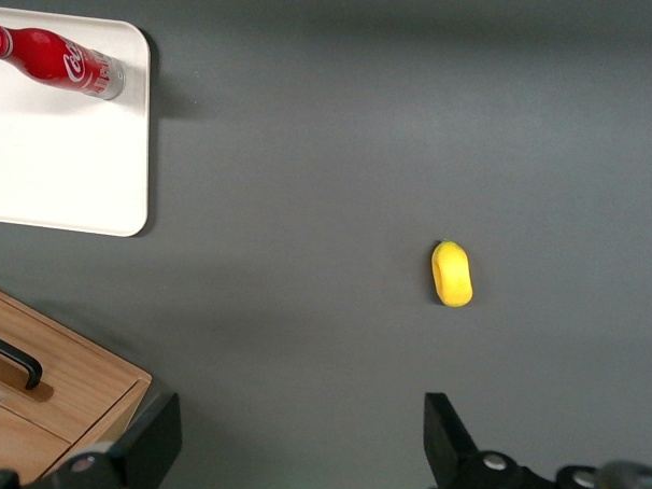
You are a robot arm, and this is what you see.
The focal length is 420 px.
how much left or right till im lined up with the red bottle @ (56, 60)
Round it.
0.26 metres left
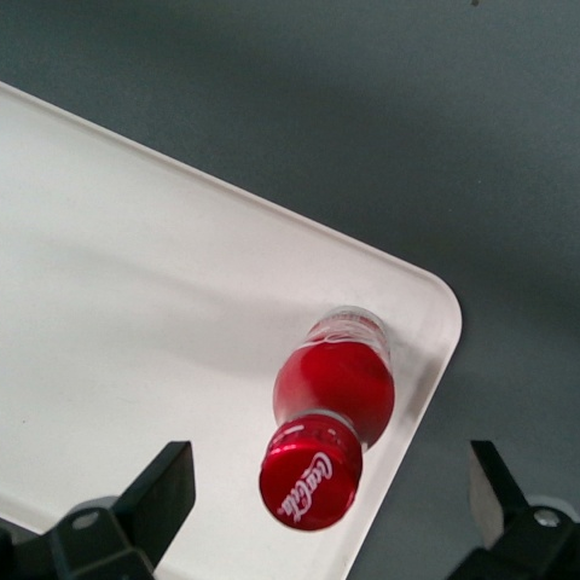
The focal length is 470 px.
how much left or right till im lined up with the tray @ (144, 314)
Round it.
0.13 metres left
